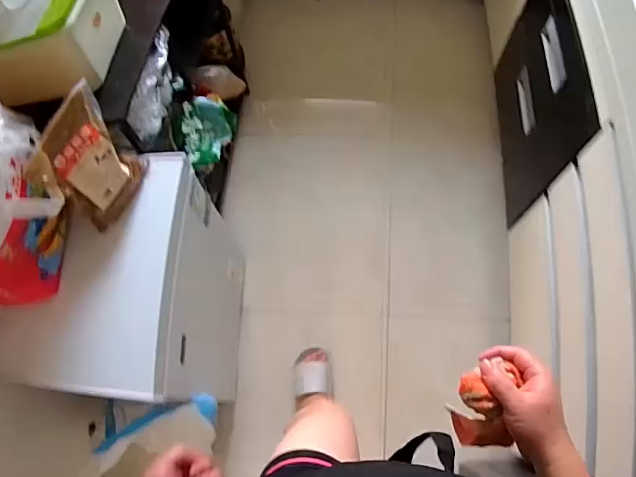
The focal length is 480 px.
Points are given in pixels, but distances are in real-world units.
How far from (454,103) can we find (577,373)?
108.9 cm

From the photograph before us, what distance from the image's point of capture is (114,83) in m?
0.82

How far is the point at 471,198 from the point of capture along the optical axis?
1.44 m

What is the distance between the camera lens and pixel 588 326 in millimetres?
781

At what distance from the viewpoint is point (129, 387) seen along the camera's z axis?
31.47 inches

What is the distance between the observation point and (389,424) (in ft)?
4.20

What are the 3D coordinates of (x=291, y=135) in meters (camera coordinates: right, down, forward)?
(-0.093, -0.355, 1.626)

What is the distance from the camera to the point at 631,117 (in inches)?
25.96

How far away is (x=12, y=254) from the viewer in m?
0.65

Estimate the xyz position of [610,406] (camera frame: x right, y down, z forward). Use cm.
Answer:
(48.9, 27.4, 66.1)

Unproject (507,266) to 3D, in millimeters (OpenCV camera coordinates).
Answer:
(544, 74, 1310)

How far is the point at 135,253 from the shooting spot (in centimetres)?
83.2

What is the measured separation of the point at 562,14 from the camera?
3.063ft

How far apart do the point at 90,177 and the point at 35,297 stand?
236 millimetres
